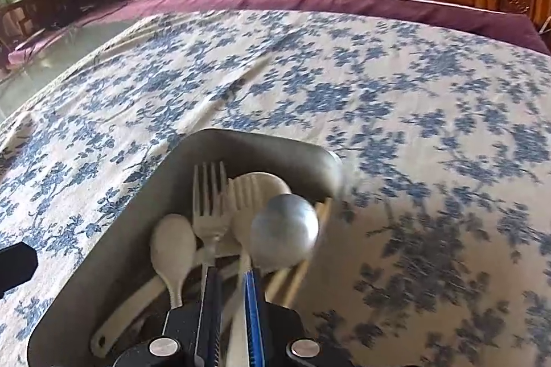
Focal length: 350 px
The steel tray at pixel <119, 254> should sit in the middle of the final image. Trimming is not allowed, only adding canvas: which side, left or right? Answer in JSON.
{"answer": "left"}
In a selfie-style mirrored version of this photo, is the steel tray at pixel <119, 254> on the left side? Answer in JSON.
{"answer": "no"}
